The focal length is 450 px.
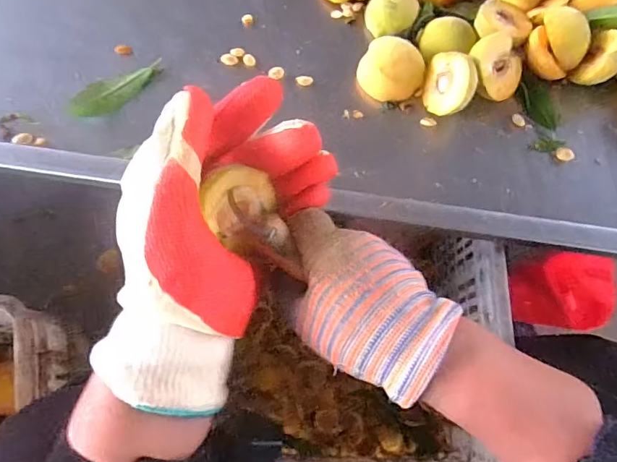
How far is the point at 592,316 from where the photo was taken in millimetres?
538

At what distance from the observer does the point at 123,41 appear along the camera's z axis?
0.471 m

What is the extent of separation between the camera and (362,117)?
0.444 m

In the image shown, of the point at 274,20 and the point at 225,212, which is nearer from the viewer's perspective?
the point at 225,212

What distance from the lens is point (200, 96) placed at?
26.3 centimetres

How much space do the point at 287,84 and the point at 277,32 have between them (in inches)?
2.64

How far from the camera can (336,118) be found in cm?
44.3

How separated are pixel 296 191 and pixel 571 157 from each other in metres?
0.307

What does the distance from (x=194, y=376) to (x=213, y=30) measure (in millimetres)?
374

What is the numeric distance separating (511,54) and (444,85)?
3.07 inches

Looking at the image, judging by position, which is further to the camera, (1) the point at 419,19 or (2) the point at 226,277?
(1) the point at 419,19

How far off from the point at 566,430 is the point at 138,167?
264 mm

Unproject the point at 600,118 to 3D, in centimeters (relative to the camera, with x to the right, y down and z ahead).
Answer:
(30.1, -11.5, 44.5)

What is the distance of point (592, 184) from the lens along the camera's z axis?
42.2 cm

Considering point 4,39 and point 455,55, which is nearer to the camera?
point 455,55

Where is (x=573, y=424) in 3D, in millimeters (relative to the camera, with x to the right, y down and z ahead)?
(139, 101, 233)

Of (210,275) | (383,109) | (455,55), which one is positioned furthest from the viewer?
(383,109)

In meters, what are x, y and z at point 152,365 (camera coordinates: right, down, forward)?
(-0.077, 0.066, 0.228)

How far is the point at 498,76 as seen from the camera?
0.426m

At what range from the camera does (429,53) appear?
0.455m

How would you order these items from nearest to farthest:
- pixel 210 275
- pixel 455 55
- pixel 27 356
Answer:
pixel 210 275 → pixel 455 55 → pixel 27 356

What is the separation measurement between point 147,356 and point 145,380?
0.012m

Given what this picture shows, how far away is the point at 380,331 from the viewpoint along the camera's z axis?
244 mm
